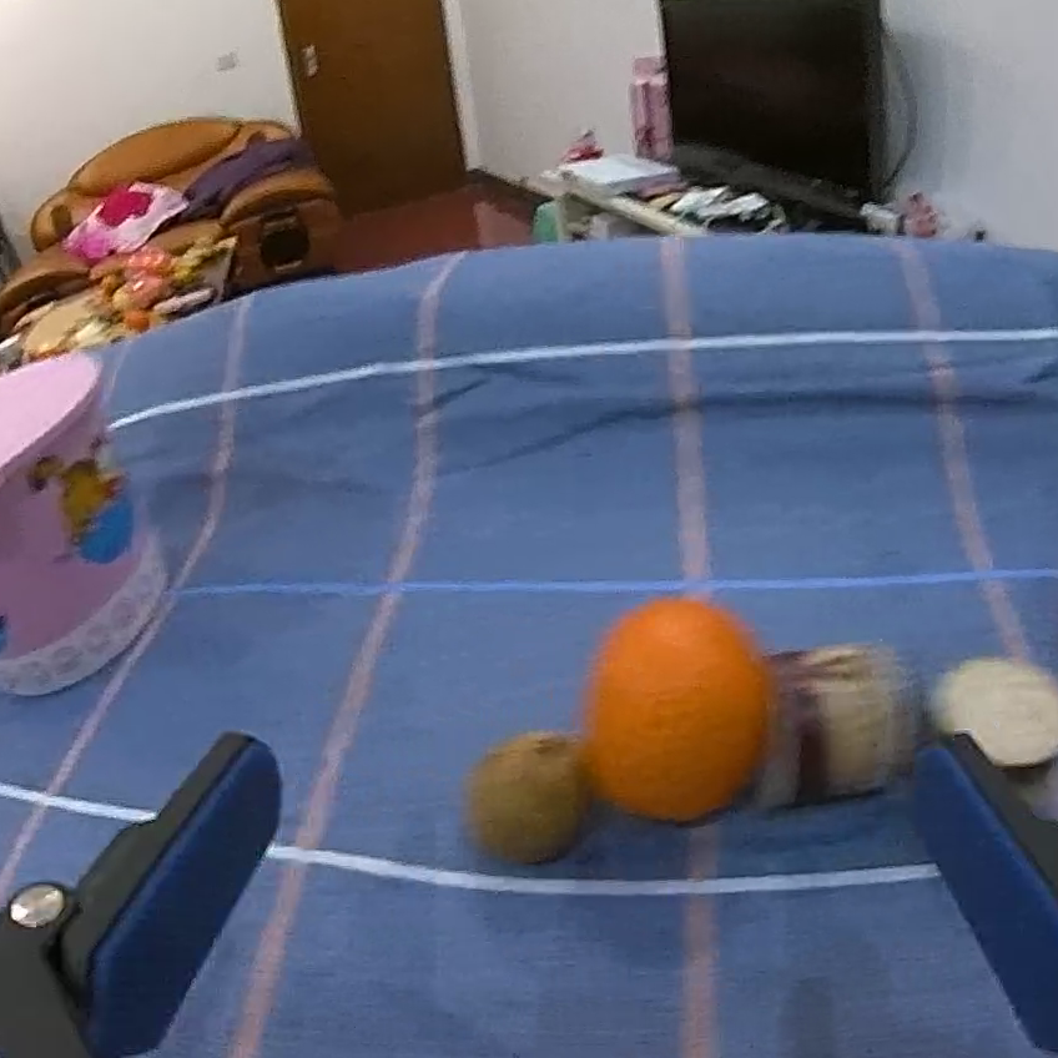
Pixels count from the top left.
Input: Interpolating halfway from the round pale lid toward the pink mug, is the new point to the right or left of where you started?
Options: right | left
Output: left
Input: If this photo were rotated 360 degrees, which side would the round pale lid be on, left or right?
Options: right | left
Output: right
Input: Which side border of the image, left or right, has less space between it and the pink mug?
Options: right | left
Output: left
